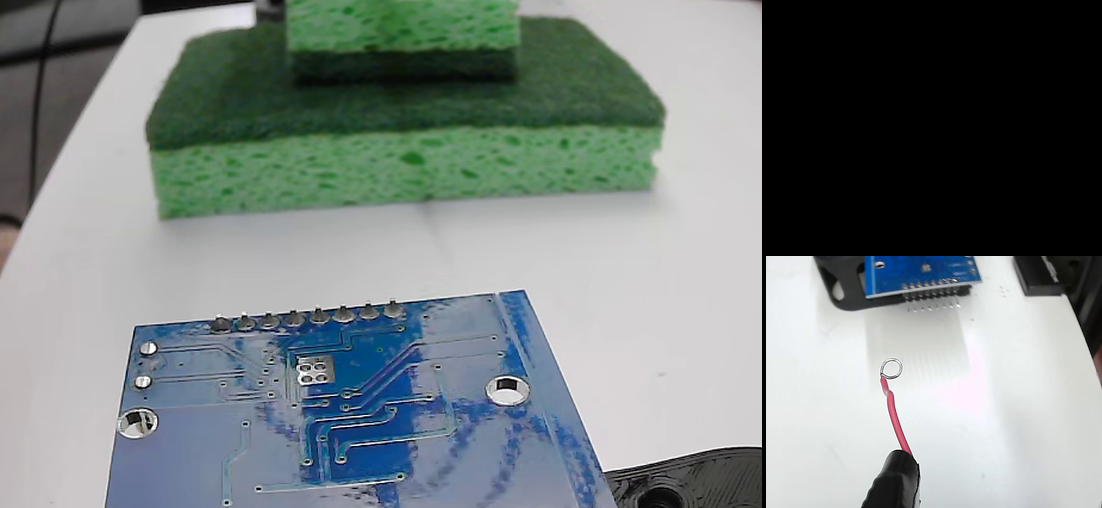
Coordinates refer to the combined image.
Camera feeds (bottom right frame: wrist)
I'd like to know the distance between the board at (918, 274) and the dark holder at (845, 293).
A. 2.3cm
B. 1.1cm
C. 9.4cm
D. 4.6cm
C.

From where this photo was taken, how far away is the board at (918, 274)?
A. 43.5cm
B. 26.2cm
B.

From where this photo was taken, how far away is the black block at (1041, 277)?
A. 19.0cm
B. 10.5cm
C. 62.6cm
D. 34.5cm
D.

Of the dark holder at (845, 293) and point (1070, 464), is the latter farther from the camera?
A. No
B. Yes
A.

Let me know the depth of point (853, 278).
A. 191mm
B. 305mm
B.

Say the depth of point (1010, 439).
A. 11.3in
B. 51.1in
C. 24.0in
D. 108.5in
A.

